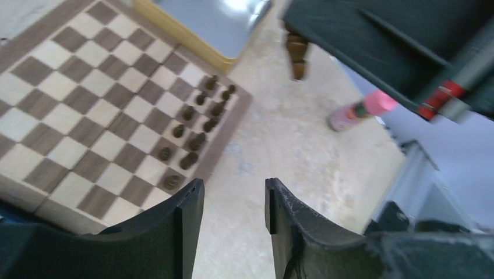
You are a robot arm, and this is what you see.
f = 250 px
Please estimate the fingertips' distance from the chessboard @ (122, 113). Answer in millimeters. Just the number.
Answer:
244
The dark pawn @ (189, 160) within 80mm of the fingers' ends? Return a boolean.
Answer:
false
